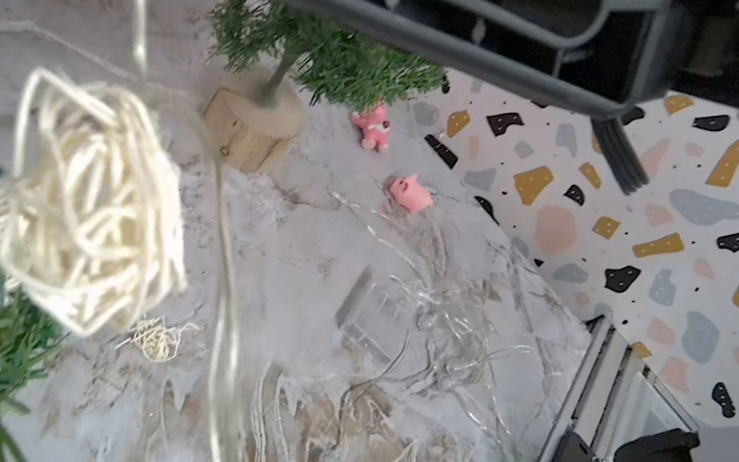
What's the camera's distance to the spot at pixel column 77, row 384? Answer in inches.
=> 13 inches
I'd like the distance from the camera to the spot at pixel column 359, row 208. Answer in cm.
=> 60 centimeters
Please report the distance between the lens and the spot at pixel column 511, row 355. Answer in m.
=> 0.63 meters
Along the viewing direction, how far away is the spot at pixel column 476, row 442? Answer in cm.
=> 53 centimeters
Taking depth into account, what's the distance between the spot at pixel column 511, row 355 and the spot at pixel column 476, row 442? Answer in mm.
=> 122 millimeters
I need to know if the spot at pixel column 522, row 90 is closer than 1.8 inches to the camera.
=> nope
